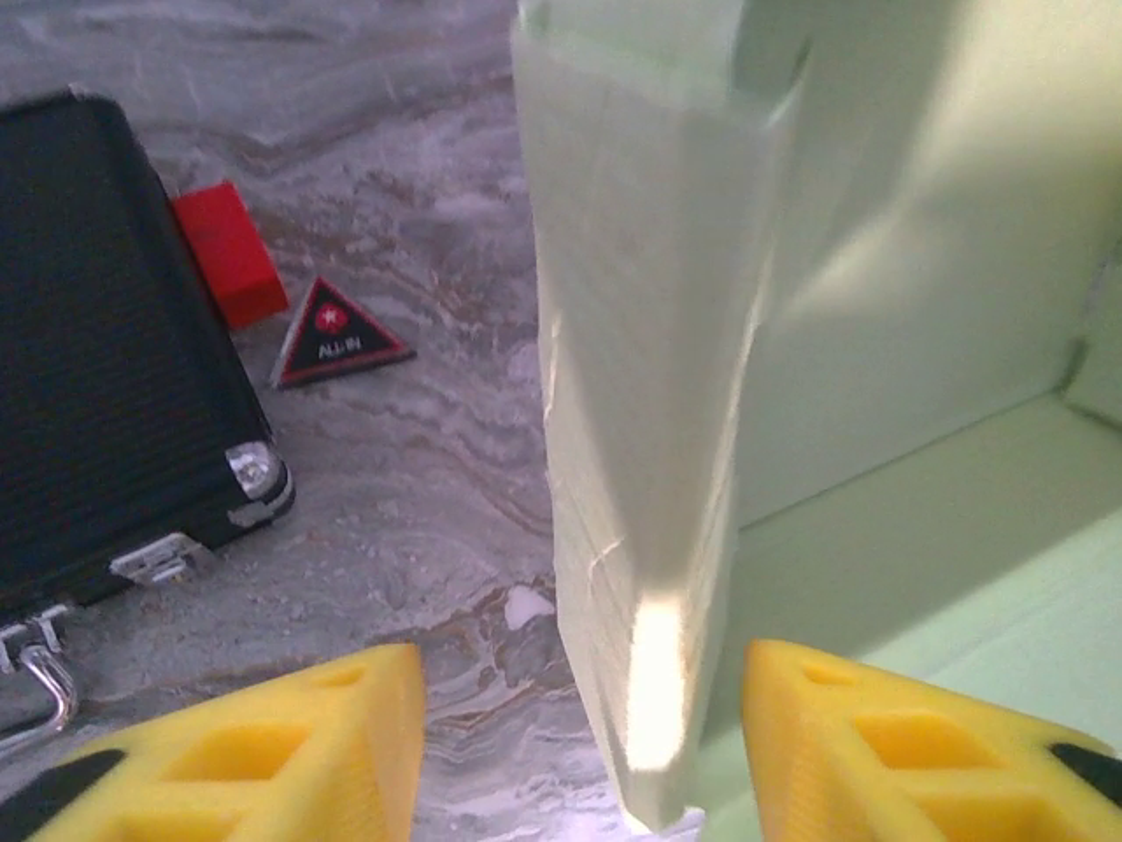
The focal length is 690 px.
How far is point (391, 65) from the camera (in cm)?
41.3
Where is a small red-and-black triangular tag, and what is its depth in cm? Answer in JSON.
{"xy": [333, 341], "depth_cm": 33.1}
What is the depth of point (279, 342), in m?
0.332
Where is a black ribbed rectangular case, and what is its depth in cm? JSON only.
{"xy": [137, 456], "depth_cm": 23.9}
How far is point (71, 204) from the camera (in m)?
0.272
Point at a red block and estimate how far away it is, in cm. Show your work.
Location: (216, 223)
Opposite edges: (200, 189), (261, 317)
Apparent size = sqrt((261 - 200)^2 + (317 - 189)^2) = 142 px
Real size ≈ 6.7 cm
Depth = focal length * real size / apparent size = 690 * 6.7 / 142 = 32.6 cm
